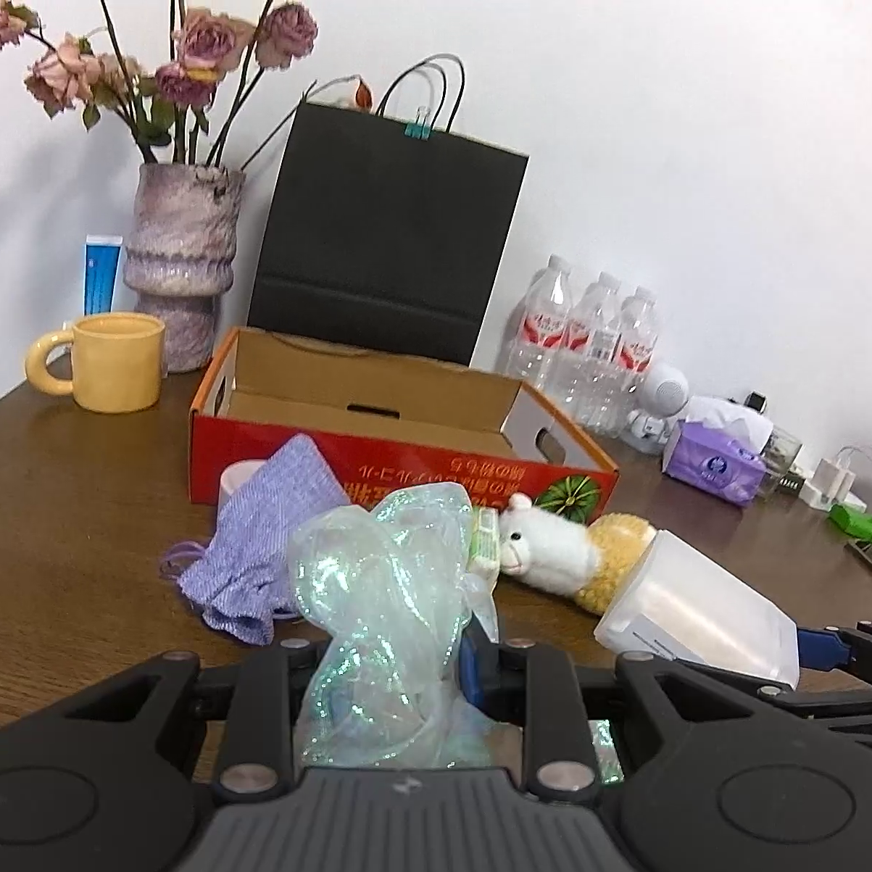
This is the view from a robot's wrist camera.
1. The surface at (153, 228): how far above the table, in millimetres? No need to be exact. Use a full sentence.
The surface at (153, 228) is 167 millimetres above the table.
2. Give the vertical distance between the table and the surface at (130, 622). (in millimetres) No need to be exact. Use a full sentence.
The surface at (130, 622) is 0 millimetres above the table.
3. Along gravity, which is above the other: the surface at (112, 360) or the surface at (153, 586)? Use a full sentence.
Of the surface at (112, 360) and the surface at (153, 586), the surface at (112, 360) is higher.
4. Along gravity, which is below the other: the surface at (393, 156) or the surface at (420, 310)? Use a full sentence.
The one that's lower is the surface at (420, 310).
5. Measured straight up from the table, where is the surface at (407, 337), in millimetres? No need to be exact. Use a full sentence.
Relative to the table, the height of the surface at (407, 337) is 90 millimetres.
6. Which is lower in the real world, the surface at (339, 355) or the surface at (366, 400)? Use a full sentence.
The one that's lower is the surface at (366, 400).
